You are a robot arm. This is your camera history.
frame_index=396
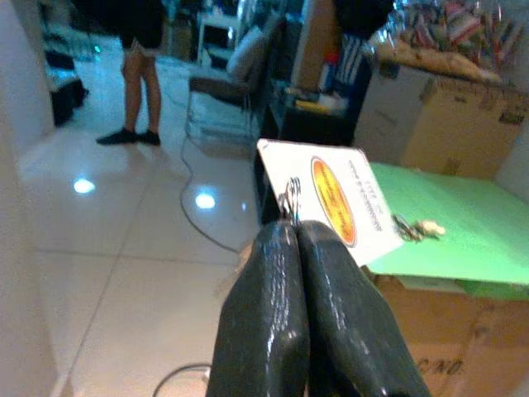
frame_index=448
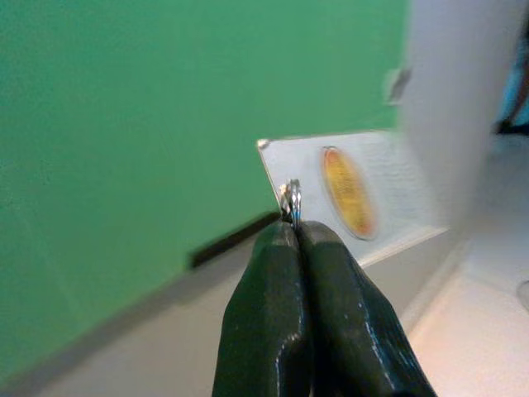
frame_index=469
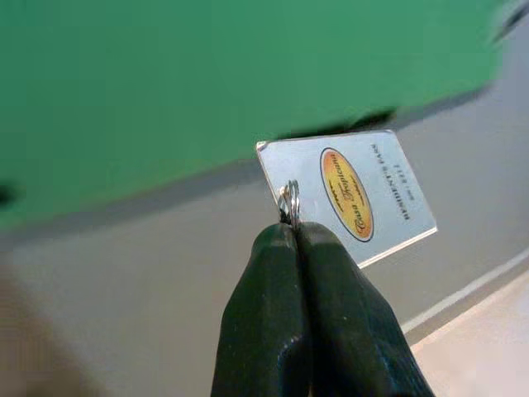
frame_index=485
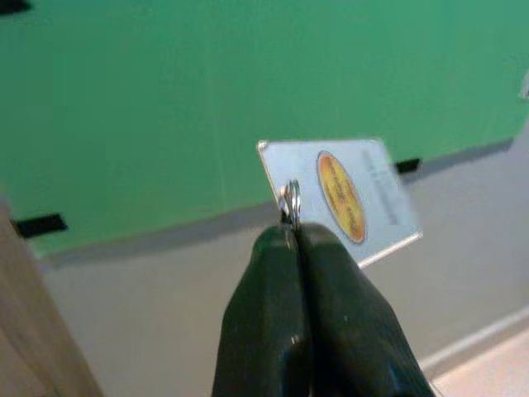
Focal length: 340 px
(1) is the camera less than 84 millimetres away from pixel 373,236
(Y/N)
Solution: N
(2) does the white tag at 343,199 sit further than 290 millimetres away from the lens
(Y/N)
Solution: N
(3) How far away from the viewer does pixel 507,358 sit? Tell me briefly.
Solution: Its depth is about 855 millimetres.
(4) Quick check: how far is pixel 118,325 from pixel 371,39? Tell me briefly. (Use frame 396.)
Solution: I get 1164 millimetres.
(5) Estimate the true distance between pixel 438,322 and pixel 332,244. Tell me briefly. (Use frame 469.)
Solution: 923 millimetres
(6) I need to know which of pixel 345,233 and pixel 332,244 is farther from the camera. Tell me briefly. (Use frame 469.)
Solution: pixel 345,233
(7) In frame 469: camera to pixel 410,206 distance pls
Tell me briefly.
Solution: 160 millimetres.
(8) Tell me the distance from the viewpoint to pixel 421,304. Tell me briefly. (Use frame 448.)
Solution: The depth is 851 millimetres.
